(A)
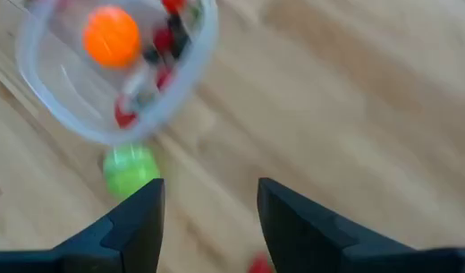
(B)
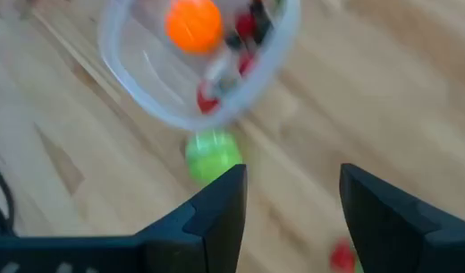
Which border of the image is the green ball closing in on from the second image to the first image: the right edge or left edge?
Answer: Left edge.
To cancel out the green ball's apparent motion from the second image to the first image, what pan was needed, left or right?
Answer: Left.
